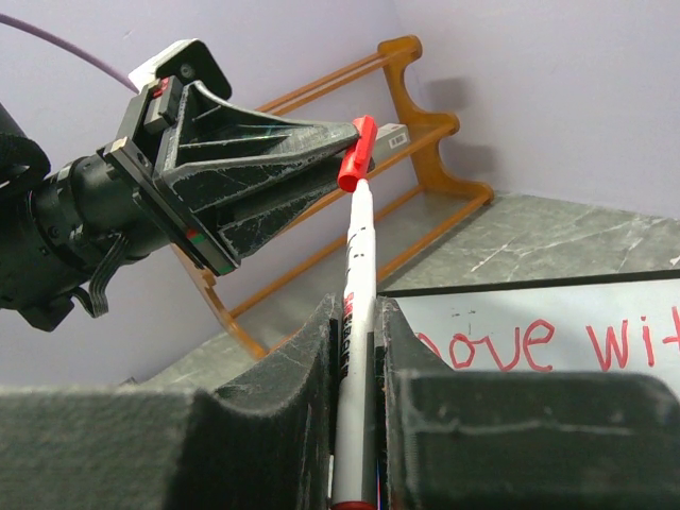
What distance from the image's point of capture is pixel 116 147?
7.60 inches

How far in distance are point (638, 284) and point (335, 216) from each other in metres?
0.62

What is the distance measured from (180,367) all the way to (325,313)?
26.99 inches

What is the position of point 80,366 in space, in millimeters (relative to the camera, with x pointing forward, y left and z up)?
(724, 386, -166)

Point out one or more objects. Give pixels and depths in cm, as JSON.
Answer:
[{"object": "marker", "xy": [359, 244], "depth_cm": 16.1}]

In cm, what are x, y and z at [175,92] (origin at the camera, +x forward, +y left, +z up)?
(24.9, 8.5, 8.5)

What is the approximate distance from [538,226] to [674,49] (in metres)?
0.29

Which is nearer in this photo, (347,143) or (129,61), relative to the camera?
(347,143)

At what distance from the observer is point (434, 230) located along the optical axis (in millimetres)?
768

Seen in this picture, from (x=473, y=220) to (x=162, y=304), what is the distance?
1.751 ft

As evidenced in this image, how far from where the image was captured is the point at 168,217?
0.21 metres

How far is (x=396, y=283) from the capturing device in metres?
0.72

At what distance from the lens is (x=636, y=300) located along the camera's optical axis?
0.872ft

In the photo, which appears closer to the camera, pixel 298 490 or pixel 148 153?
pixel 298 490

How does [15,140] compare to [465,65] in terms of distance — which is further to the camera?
[465,65]

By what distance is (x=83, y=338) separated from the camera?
715 mm

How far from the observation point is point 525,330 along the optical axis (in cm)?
29.9

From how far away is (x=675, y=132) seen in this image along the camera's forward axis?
54.0 cm
